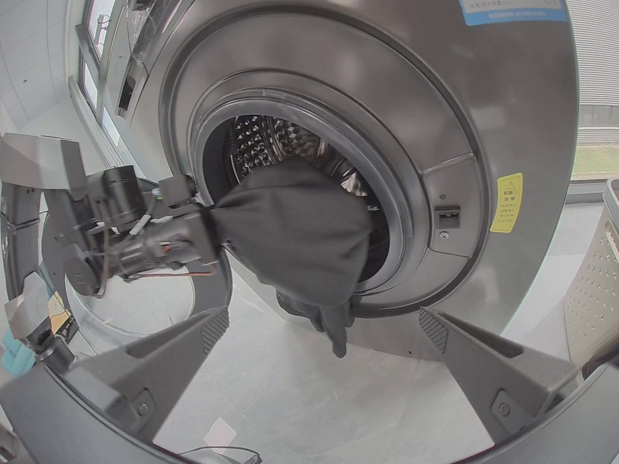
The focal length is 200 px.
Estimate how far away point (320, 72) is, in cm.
12.9
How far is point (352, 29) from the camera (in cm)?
9.8
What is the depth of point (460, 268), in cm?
17.8
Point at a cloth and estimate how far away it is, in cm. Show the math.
Pixel: (288, 220)
Edges: (273, 285), (362, 201)
Size in the image = sqrt((362 - 273)**2 + (285 - 201)**2) = 122 px
True size ~ 11.7 cm
Depth = focal length * true size / size in the image = 200 * 11.7 / 122 = 19.2 cm
